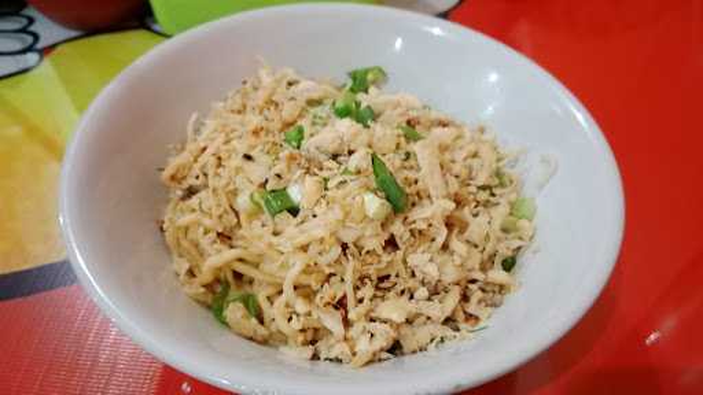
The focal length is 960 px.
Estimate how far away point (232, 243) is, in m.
0.309
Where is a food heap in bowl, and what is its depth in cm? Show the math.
Pixel: (342, 218)
Edge pixels: (164, 180), (521, 248)
Size in the image = sqrt((521 - 164)^2 + (248 - 180)^2) = 363 px
Actual size ≈ 11.6 cm
Distance from the camera = focal length * actual size / size in the image = 960 * 11.6 / 363 = 30.7 cm
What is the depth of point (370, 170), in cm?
30.3
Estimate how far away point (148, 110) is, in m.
0.331
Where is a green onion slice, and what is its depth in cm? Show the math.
Pixel: (389, 184)
Edge pixels: (371, 155), (402, 210)
Size in the image = sqrt((402 - 371)^2 + (210 - 155)^2) = 63 px
Actual size ≈ 2.0 cm
Distance from the camera = focal length * actual size / size in the image = 960 * 2.0 / 63 = 30.5 cm
